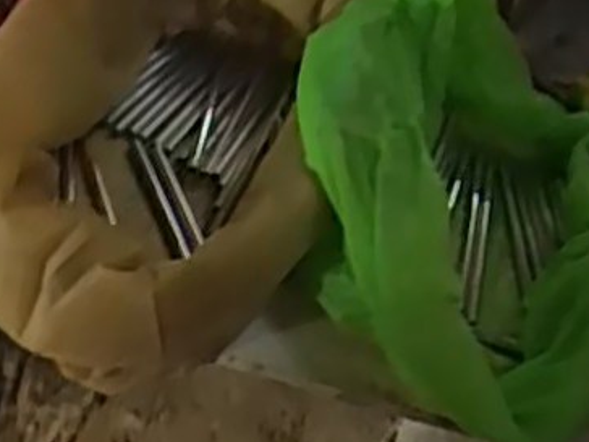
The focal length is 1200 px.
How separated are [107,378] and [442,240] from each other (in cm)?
16.1

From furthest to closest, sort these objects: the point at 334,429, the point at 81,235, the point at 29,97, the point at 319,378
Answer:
1. the point at 334,429
2. the point at 29,97
3. the point at 319,378
4. the point at 81,235

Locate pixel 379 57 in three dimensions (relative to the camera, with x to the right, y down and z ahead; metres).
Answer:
(0.043, -0.082, 0.597)

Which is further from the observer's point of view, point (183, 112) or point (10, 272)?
point (183, 112)

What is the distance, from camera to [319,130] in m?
0.568

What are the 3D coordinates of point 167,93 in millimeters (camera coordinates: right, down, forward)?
(-71, -71, 666)

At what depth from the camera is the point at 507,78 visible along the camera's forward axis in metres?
0.658

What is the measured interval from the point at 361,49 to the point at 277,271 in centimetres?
12.4

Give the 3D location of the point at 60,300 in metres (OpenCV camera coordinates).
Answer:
(-0.096, 0.032, 0.495)

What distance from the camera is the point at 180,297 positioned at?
506 mm

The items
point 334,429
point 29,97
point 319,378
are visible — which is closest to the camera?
point 319,378

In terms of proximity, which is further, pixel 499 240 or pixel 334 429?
pixel 334 429

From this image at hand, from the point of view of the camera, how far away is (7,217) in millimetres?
502

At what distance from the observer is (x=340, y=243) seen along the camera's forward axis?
0.548m

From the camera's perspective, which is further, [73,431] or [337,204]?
[73,431]

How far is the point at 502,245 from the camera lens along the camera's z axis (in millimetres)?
638

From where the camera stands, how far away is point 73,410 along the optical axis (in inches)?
37.65

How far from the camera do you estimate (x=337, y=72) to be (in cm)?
58.9

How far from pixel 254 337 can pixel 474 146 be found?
0.630 feet

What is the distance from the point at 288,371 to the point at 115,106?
0.183 metres

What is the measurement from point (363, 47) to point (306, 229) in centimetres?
10.4

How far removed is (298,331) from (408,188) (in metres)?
0.084

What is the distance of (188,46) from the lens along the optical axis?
2.233 ft
